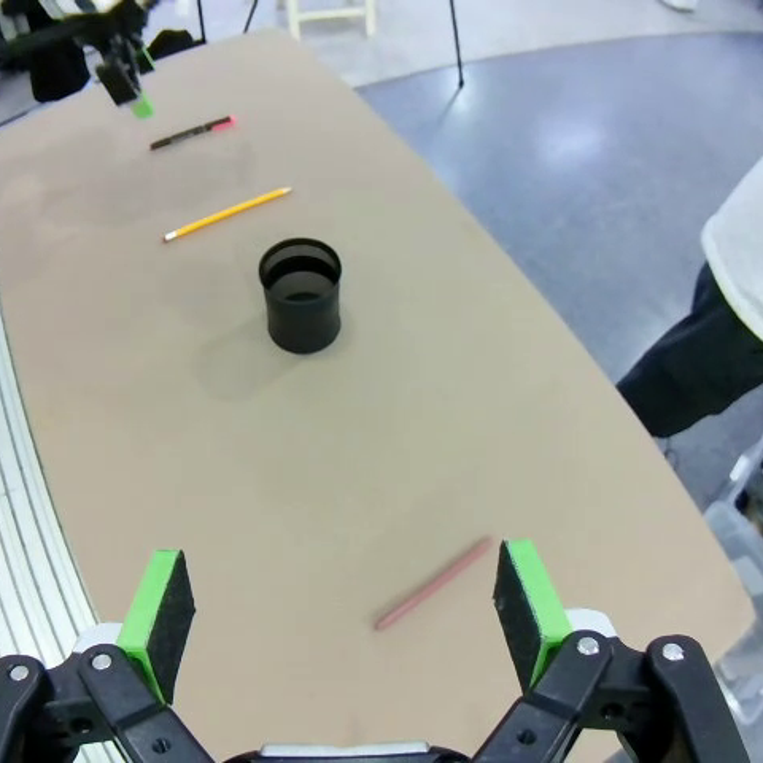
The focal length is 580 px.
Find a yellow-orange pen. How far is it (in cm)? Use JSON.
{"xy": [282, 191], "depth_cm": 73.3}
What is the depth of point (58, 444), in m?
0.583
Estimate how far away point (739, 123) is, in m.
2.405
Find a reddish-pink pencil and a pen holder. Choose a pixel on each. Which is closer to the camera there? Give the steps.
Reddish-pink pencil: pixel (466, 560), depth ≈ 52.7 cm
Pen holder: pixel (299, 269), depth ≈ 61.1 cm
Compare the depths: 52.7 < 61.1
Closer: reddish-pink pencil
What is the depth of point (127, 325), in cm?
64.6
